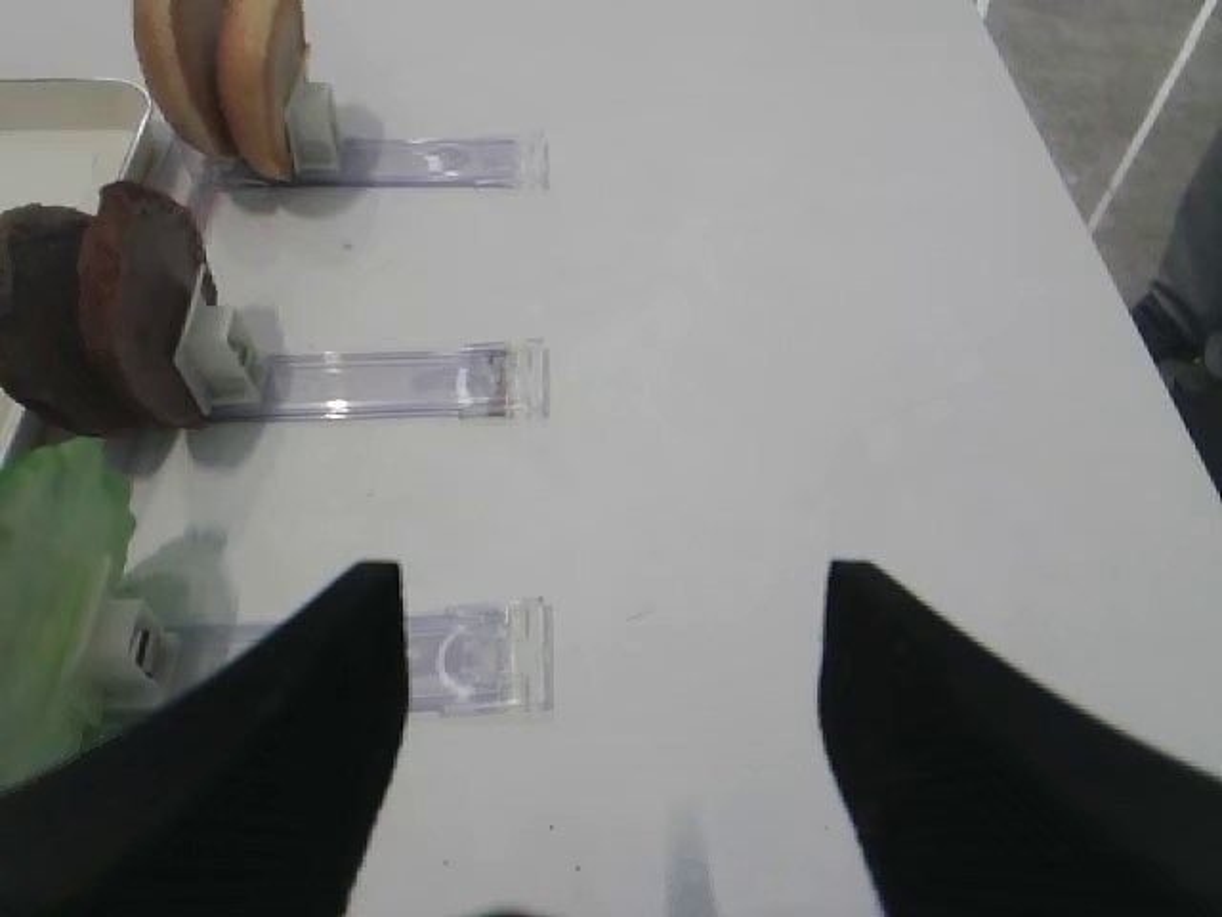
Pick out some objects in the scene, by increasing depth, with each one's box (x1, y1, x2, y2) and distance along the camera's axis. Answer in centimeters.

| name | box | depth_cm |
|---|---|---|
| green lettuce leaf | [0, 437, 136, 787] | 28.1 |
| clear plastic rail | [170, 598, 554, 714] | 33.1 |
| bread bun slice | [78, 181, 206, 428] | 33.3 |
| bread bun slice | [134, 0, 237, 157] | 40.2 |
| bread bun slice | [218, 0, 307, 180] | 40.4 |
| clear plastic rail | [208, 340, 548, 422] | 40.6 |
| white tray | [0, 78, 151, 464] | 48.9 |
| clear plastic rail | [214, 136, 548, 189] | 49.3 |

